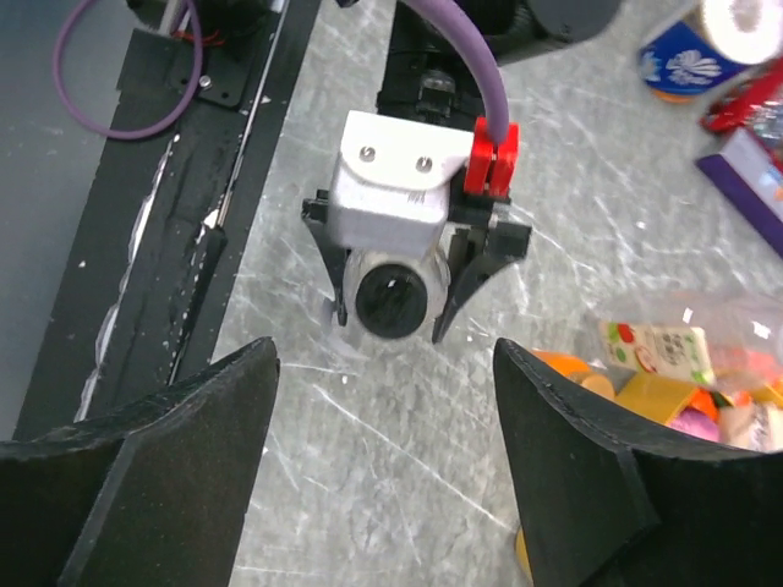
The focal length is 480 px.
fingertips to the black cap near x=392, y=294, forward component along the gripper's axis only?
Approx. 43 millimeters

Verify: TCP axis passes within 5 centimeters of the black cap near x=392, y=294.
Yes

